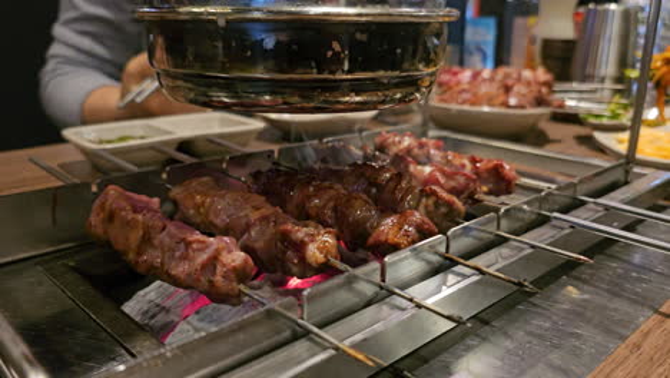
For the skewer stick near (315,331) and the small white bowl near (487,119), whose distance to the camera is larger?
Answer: small white bowl
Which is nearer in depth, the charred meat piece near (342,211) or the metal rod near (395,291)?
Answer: metal rod
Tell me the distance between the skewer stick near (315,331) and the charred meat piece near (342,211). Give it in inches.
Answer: 5.4
